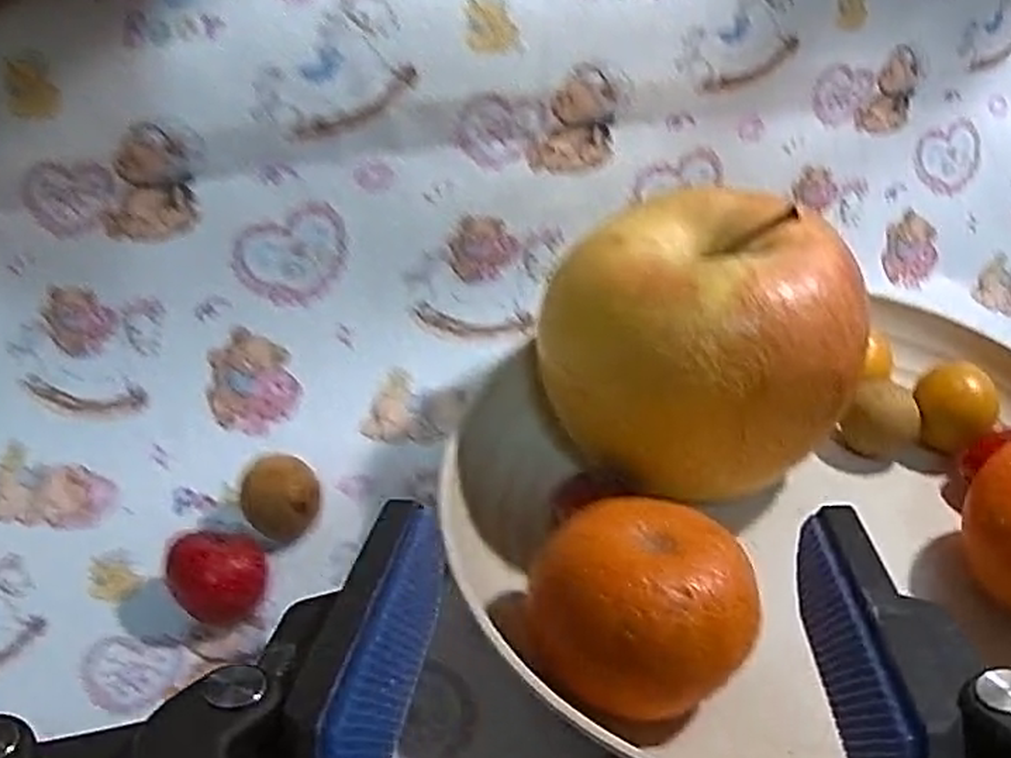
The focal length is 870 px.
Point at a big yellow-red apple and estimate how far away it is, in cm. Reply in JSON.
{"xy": [704, 327], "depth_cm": 19.3}
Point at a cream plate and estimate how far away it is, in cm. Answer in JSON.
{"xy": [759, 740], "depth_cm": 17.1}
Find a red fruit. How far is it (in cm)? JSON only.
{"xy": [220, 575], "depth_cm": 18.6}
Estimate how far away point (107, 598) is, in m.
0.20
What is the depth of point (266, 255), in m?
0.25
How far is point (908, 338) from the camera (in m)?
0.29
